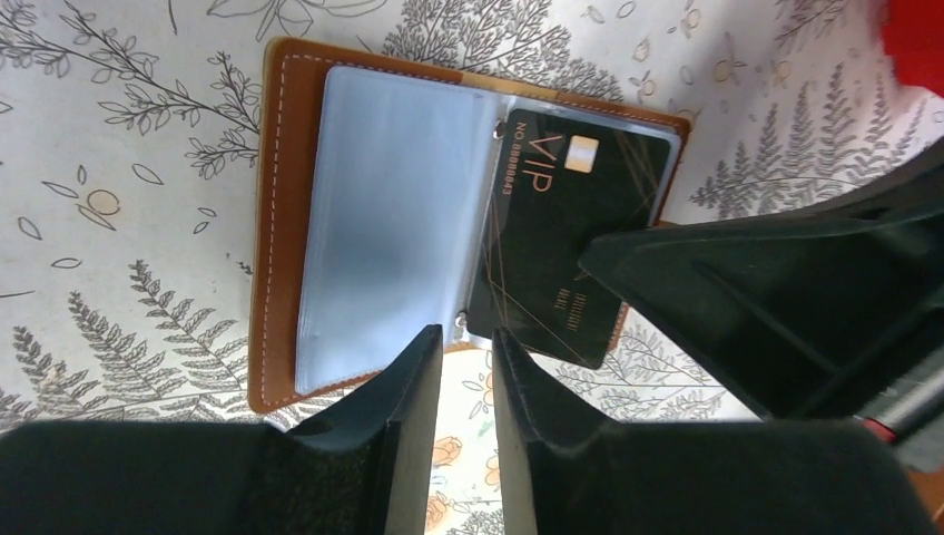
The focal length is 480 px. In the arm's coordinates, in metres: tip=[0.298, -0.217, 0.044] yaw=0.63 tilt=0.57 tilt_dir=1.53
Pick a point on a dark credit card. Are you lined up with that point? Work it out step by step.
Dark credit card: at (581, 169)
Spot straight below the gripper: (435, 288)
Offset right in the image ≈ 0.047 m
Offset up in the image ≈ 0.044 m
Image right, in the arm's axes = (cos(yaw), sin(yaw)) = (cos(0.63), sin(0.63)) = (0.808, 0.589)
Image up, in the arm's axes = (-sin(yaw), cos(yaw)) = (-0.589, 0.808)
Move = offset right × image right + offset up × image up = 0.047 × (0.808, 0.589) + 0.044 × (-0.589, 0.808) = (0.012, 0.063) m
Goal = tip + move = (0.298, -0.217) + (0.012, 0.063) = (0.310, -0.154) m
Distance to move = √(0.012² + 0.063²) = 0.064 m
Lined up (within 0.02 m)? 0.064 ≥ 0.02, so no
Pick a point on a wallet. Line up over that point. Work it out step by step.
Wallet: at (438, 195)
Spot straight below the gripper: (435, 288)
Offset right in the image ≈ 0.002 m
Offset up in the image ≈ 0.035 m
Image right, in the arm's axes = (cos(yaw), sin(yaw)) = (cos(0.63), sin(0.63)) = (0.808, 0.589)
Image up, in the arm's axes = (-sin(yaw), cos(yaw)) = (-0.589, 0.808)
Move = offset right × image right + offset up × image up = 0.002 × (0.808, 0.589) + 0.035 × (-0.589, 0.808) = (-0.019, 0.029) m
Goal = tip + move = (0.298, -0.217) + (-0.019, 0.029) = (0.279, -0.188) m
Distance to move = √((-0.019)² + 0.029²) = 0.035 m
Lined up to begin with (within 0.02 m)? 0.035 ≥ 0.02, so no
